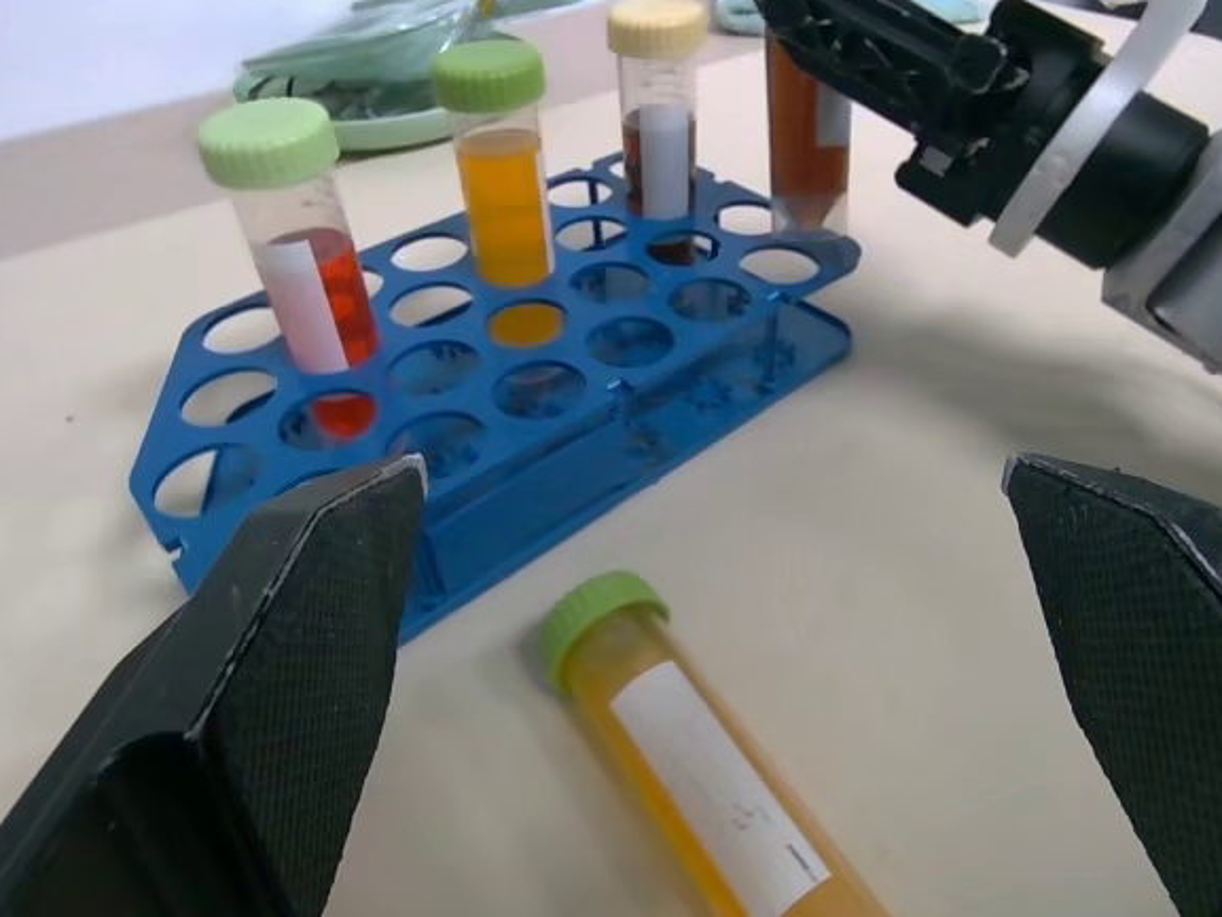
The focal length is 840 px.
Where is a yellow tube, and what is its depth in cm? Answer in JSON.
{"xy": [750, 843], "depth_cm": 16.2}
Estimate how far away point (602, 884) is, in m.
0.177
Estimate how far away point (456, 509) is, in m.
0.221
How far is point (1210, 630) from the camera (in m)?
0.067
